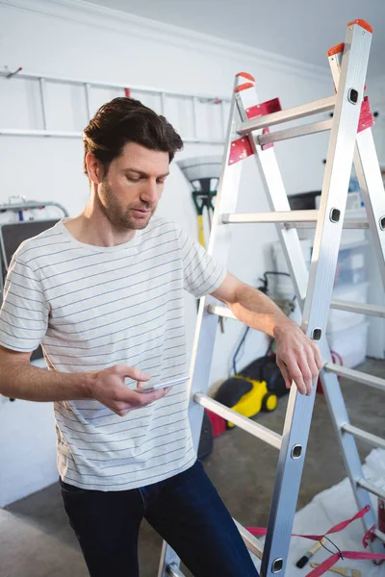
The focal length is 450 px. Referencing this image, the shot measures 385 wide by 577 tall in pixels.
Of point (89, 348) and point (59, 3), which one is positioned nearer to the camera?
point (89, 348)

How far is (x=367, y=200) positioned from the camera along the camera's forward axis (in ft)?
4.38

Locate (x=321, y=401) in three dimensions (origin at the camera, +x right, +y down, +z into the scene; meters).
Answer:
(1.01, 0.89, 3.53)

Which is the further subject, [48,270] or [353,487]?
[353,487]

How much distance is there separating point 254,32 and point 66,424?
294 cm

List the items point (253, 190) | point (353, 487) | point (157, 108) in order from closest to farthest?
point (353, 487), point (157, 108), point (253, 190)

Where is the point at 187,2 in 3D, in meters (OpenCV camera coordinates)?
(-0.03, -1.59, 2.50)

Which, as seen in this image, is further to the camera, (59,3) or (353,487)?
(59,3)

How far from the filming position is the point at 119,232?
1243mm

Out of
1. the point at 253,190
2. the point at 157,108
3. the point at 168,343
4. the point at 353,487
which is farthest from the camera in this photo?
the point at 253,190

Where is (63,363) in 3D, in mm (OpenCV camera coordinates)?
(-342, 200, 1191)

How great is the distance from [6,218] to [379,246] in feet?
6.11

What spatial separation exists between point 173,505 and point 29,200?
1815mm

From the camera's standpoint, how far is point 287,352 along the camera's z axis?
1.07 meters

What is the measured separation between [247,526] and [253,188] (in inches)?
98.7

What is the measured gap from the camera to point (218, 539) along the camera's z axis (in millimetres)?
1180

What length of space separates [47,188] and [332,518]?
2253 mm

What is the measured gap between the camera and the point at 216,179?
3.16 m

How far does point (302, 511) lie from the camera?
2.23 m

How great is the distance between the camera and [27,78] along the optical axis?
7.72 ft

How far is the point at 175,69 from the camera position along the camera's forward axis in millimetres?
3016

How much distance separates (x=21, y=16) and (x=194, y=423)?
2.17 meters

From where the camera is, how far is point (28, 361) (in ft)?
3.75
